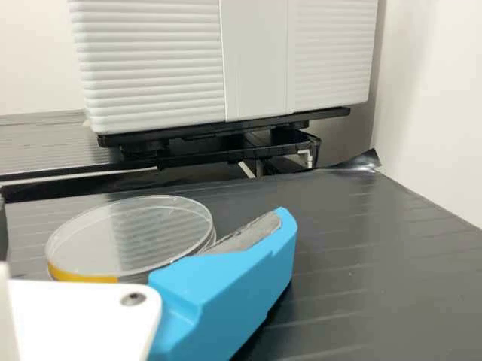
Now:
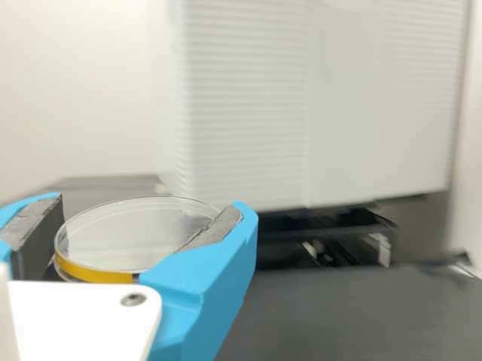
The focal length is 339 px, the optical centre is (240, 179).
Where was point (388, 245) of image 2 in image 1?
[311, 158]
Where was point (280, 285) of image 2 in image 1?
[196, 195]
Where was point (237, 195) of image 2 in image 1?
[152, 113]
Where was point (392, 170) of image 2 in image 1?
[312, 81]
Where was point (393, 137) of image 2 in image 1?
[312, 45]
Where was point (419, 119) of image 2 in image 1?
[338, 26]
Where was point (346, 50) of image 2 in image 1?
out of view
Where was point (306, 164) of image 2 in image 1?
[224, 76]
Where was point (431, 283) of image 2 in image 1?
[340, 182]
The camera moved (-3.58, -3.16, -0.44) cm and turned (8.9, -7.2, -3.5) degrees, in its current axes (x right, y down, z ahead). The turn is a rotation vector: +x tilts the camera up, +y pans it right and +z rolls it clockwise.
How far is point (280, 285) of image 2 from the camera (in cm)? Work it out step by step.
Match in image 1: (196, 195)
Lens distortion: small
Corrected for the turn = (196, 195) rotated by (-8.9, 7.2, 3.5) degrees = (236, 247)
Parallax in x = 236 - 280 = -44 px
Pixels from centre = 236 - 240 = -4 px
Depth = (focal length * move right - pixels from centre * move ahead) / parallax = (339 * (-3.58) - (-4) * (-0.44)) / (-44) = (-1213.62 - 1.76) / (-44) = -1215.38 / (-44) = 27.6 cm
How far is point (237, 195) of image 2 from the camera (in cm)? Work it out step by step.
Match in image 1: (152, 113)
Lens distortion: small
Corrected for the turn = (152, 113) rotated by (-8.9, 7.2, 3.5) degrees = (200, 164)
Parallax in x = 200 - 237 = -37 px
Pixels from centre = 200 - 240 = -40 px
Depth = (focal length * move right - pixels from centre * move ahead) / parallax = (339 * (-3.58) - (-40) * (-0.44)) / (-37) = (-1213.62 - 17.6) / (-37) = -1231.22 / (-37) = 33.3 cm
